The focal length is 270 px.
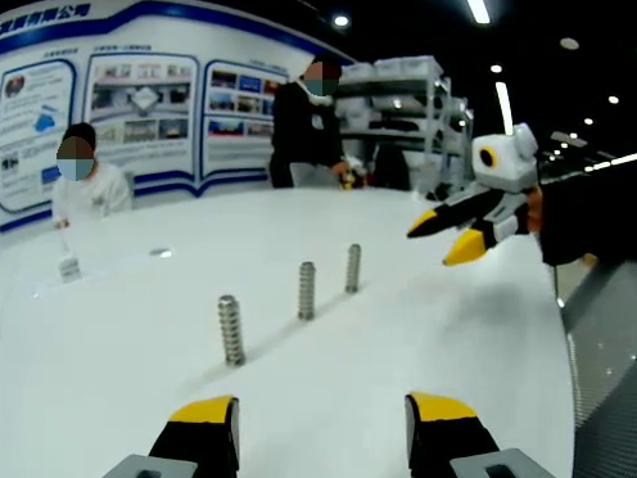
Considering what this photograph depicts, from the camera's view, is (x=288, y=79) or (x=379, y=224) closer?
(x=379, y=224)

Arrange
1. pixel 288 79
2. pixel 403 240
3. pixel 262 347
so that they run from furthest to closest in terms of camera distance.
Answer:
pixel 288 79 → pixel 403 240 → pixel 262 347

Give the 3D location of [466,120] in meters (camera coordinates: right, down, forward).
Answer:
(1.996, -1.677, 3.074)

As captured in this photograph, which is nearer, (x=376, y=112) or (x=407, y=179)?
(x=407, y=179)

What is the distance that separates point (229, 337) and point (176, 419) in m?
0.109

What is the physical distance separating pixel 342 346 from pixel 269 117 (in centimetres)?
270.5

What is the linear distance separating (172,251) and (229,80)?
89.54 inches

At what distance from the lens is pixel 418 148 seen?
2.632 metres

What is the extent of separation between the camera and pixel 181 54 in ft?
5.438

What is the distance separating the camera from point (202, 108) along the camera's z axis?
1981 mm

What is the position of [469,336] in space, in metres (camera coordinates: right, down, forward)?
(0.155, 0.095, 0.235)

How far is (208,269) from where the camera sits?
368 mm

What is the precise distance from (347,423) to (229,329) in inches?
4.09

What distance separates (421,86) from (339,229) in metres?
2.336

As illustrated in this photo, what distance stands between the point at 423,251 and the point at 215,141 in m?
2.187

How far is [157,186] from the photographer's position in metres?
1.878

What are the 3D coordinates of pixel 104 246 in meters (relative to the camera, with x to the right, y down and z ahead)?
(-0.457, 0.000, 0.453)

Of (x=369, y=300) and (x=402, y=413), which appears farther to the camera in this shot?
(x=369, y=300)

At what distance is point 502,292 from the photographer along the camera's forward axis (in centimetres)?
33.3

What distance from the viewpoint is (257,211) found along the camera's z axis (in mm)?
788

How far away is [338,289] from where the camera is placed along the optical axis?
0.327 meters

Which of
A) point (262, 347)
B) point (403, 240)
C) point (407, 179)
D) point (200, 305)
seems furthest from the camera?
point (407, 179)

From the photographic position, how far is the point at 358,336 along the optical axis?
9.36 inches
